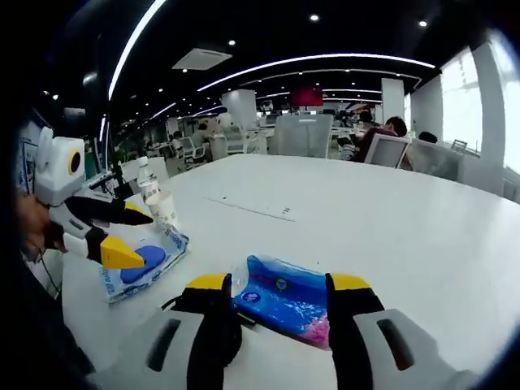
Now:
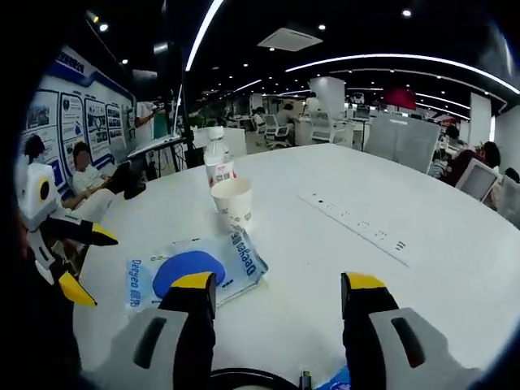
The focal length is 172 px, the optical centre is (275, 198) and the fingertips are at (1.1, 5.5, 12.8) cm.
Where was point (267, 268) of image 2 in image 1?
[188, 239]
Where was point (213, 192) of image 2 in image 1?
[147, 202]
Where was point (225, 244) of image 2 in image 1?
[161, 237]
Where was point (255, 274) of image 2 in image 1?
[182, 245]
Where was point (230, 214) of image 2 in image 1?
[160, 215]
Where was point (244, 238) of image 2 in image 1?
[173, 230]
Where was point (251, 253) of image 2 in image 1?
[178, 234]
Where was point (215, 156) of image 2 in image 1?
[144, 178]
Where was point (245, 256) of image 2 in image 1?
[175, 238]
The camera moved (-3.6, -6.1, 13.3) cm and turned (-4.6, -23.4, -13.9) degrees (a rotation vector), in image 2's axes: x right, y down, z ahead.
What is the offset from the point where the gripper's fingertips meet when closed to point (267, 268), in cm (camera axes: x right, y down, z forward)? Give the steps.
Match in image 1: (188, 239)
Lens distortion: large, but it mostly cancels out here
With the camera's turn undone = (188, 239) rotated by (4.6, 23.4, 13.9) degrees = (260, 209)
Disparity in y = 209 - 268 = -59 px
Pixels from centre = 209 - 198 = 11 px
Depth = (focal length * move down - pixels from centre * move ahead) / disparity = (172 * (-6.1) - 11 * 13.3) / (-59) = (-1049.2 - 146.3) / (-59) = -1195.5 / (-59) = 20.3 cm
Right of the camera ≈ -1.0 cm
Down from the camera ≈ 8.9 cm
Offset = (right, down, depth) - fingertips = (-1.0, 8.9, 20.3) - (1.1, 5.5, 12.8) = (-2.1, 3.4, 7.5) cm
Is that point where the fingertips would close? no
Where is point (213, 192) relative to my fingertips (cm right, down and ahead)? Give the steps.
Match in image 1: (147, 202)
Lens distortion: too large to triangulate
Estimated depth ≈ 27.7 cm
Right of the camera ≈ -10.5 cm
Down from the camera ≈ -0.9 cm
Offset = (right, down, depth) - fingertips = (-10.5, -0.9, 27.7) - (1.1, 5.5, 12.8) = (-11.6, -6.4, 14.9) cm
Is that point where the fingertips would close? no
